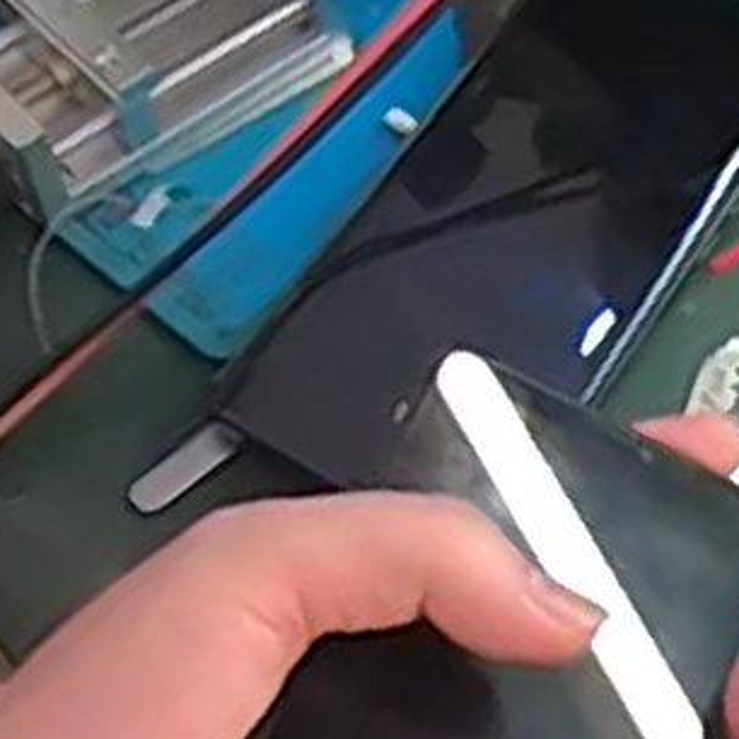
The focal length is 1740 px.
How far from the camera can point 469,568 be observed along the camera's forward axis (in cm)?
27.4

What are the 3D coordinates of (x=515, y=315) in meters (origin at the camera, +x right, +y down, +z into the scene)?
(0.042, -0.016, 0.503)

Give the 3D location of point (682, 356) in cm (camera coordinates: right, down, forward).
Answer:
(7.2, -0.3, 39.7)

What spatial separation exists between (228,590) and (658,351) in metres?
0.153

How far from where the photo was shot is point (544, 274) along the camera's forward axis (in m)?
0.500

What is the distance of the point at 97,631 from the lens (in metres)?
0.284

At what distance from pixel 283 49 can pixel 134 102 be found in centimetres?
4.4

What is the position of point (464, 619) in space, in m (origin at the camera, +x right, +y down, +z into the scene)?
(0.015, 0.040, 0.278)

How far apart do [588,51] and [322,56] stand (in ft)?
0.233

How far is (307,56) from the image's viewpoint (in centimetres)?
45.0

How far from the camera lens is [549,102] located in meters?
0.459

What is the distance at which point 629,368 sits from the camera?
0.391m

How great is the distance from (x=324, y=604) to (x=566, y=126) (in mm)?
227

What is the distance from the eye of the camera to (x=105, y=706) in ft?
0.907

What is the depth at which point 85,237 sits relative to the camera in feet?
1.414

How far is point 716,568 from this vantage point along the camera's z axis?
324mm
